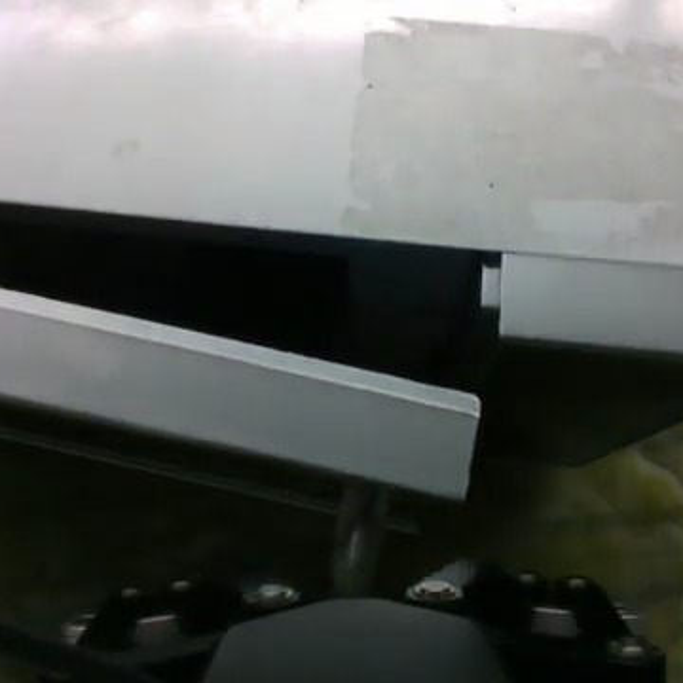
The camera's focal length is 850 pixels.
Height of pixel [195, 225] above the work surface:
268 millimeters
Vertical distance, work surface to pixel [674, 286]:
268 millimeters
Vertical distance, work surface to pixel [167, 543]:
0 millimeters
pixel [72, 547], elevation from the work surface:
0 millimeters
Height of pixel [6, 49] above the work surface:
271 millimeters
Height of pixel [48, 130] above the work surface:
270 millimeters
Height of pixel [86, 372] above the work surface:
288 millimeters
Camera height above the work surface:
486 millimeters
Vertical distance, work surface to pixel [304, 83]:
270 millimeters
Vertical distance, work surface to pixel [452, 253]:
266 millimeters
